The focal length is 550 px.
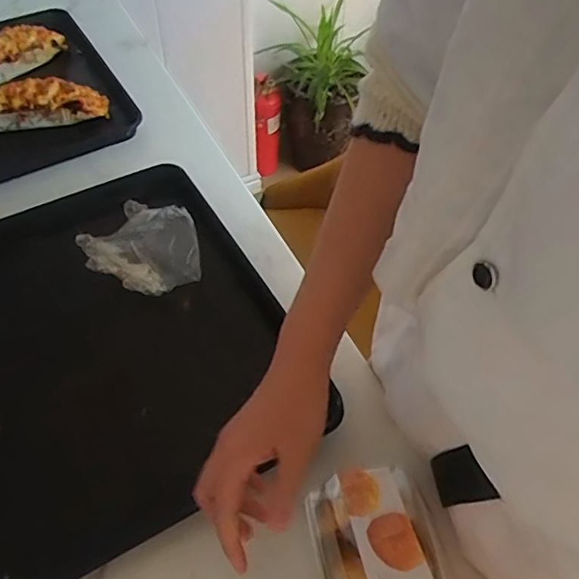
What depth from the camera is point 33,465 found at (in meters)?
0.654

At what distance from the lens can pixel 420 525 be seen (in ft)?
1.395

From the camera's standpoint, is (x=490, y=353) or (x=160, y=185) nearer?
(x=490, y=353)

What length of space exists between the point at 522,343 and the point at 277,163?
1.642m

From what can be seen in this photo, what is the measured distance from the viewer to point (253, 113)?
1.606 metres

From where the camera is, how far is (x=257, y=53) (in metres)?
1.577

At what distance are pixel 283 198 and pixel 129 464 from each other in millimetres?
561

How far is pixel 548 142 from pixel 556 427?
0.401ft

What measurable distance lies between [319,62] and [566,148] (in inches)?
59.61

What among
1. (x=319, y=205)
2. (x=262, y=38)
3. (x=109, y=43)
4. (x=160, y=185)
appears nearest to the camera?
(x=160, y=185)

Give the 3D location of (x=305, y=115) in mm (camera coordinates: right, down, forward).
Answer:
(50, -548, 1709)

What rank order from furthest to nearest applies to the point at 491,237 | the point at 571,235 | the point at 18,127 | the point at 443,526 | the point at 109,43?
the point at 109,43 > the point at 18,127 > the point at 443,526 > the point at 491,237 > the point at 571,235

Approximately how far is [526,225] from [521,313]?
0.146ft

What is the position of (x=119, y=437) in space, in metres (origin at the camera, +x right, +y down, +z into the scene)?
(-0.210, 0.182, 0.679)

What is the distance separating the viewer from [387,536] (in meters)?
0.378

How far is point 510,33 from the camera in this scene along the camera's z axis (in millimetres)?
193

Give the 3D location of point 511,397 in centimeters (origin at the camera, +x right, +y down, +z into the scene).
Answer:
(10.2, 5.0, 26.4)

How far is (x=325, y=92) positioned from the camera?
152.4 cm

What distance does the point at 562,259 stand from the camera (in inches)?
8.34

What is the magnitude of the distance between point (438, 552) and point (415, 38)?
34.6cm

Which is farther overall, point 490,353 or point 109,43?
point 109,43

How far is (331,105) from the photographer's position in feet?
5.005
